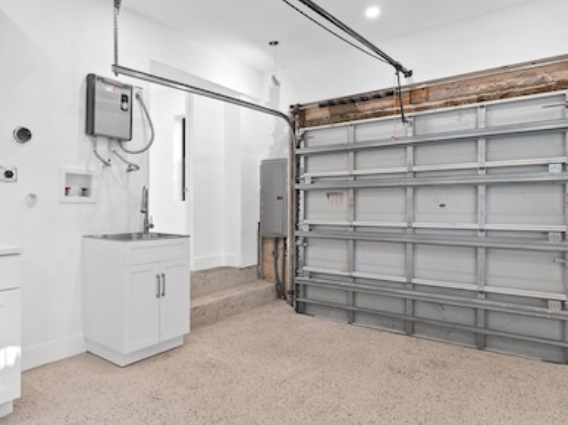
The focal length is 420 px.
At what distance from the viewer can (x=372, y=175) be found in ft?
15.0

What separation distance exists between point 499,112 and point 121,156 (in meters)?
3.39

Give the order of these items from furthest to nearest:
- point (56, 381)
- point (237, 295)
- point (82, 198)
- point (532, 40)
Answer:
point (237, 295) → point (532, 40) → point (82, 198) → point (56, 381)

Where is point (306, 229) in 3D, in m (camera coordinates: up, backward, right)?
(-0.20, -5.02, 0.23)

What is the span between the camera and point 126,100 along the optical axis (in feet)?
11.9

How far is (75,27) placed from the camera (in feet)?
10.8

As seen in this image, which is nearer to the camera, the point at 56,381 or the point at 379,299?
the point at 56,381

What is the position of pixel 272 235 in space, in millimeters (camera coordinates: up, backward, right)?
(-293, -5473, -180)

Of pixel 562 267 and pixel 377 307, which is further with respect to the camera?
pixel 377 307

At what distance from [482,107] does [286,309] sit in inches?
114

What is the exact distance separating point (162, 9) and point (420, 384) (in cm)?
373

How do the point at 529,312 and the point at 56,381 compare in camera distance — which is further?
the point at 529,312

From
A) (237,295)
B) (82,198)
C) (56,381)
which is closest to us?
(56,381)

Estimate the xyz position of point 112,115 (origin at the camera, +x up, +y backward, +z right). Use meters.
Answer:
(0.85, -3.51, -1.50)

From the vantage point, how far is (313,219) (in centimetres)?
498

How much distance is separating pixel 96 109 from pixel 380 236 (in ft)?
9.71

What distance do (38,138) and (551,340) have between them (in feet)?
14.4

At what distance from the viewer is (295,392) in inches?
111

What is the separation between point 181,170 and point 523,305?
399cm

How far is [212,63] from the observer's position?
471 cm

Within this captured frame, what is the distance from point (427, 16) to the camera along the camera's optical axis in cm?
418

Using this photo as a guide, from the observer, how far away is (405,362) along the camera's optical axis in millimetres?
3508

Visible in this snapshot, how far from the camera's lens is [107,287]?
10.4 ft
